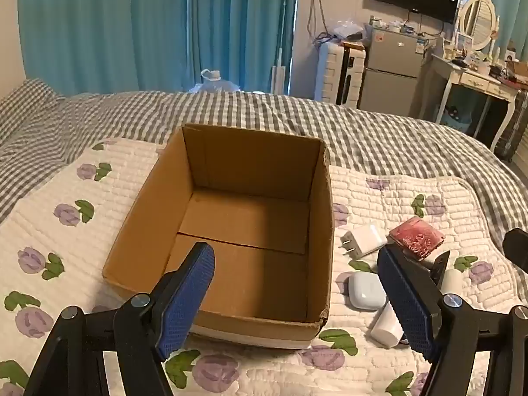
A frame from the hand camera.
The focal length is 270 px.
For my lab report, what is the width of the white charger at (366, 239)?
My estimate is 4.0cm.

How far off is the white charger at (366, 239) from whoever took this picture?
Close to 35.2cm.

